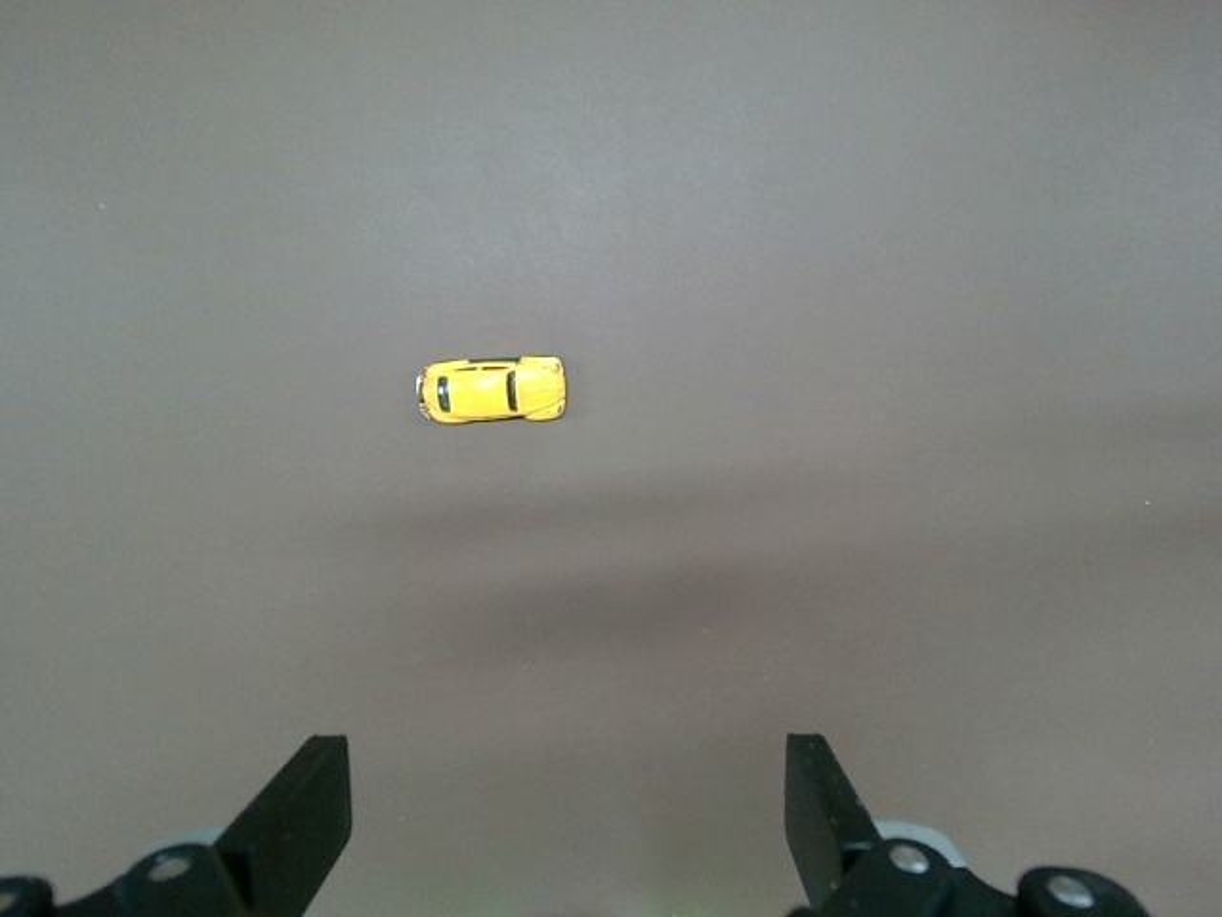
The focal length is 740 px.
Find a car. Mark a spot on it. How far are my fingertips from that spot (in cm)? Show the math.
Where the fingertips would meet: pixel (570, 746), depth ≈ 16.4 cm
Car: pixel (493, 390), depth ≈ 53.8 cm
Forward = object depth - fingertip depth = 53.8 - 16.4 = 37.4 cm
Right of the fingertips ≈ -7.9 cm
Down from the fingertips ≈ -11.7 cm
Total distance = √(forward² + right² + down²) = √(37.4² + (-7.9)² + (-11.7)²) = 40.0 cm
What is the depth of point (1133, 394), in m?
0.588
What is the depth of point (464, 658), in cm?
61.2
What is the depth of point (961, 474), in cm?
59.6
